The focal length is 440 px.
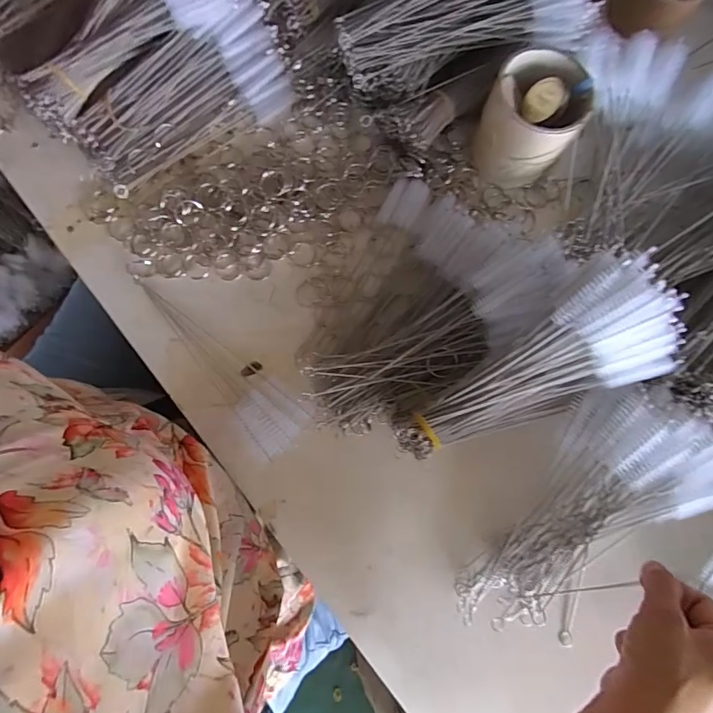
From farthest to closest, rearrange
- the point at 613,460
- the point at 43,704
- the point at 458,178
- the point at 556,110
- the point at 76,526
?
1. the point at 458,178
2. the point at 556,110
3. the point at 613,460
4. the point at 76,526
5. the point at 43,704

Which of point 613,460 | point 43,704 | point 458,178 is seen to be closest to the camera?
point 43,704

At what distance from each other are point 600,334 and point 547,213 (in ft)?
0.592

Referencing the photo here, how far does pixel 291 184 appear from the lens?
16.14 inches

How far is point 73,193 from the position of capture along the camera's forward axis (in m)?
0.403

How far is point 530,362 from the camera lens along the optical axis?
12.36 inches

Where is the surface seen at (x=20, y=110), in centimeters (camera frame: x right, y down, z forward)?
(-31.9, -23.3, 42.2)

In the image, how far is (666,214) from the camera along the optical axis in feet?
1.319

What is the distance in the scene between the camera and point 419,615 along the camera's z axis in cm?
35.2

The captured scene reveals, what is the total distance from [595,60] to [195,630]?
20.12 inches

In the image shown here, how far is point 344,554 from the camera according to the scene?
1.181 feet

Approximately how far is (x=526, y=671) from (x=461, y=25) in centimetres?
53.1

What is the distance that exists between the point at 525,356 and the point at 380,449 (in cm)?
13.9

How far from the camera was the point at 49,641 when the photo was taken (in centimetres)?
15.3

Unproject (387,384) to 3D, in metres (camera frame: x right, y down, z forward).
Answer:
(0.025, 0.022, 0.356)

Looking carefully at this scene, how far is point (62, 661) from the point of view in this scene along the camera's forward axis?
6.03 inches

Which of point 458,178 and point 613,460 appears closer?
point 613,460

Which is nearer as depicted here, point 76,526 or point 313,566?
point 76,526

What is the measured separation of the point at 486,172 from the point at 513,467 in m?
0.271

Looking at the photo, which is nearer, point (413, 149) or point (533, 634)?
point (533, 634)

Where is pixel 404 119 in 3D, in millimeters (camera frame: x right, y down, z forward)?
(42, -208, 390)

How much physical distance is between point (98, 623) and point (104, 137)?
1.308 ft

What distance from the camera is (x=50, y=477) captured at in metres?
0.201
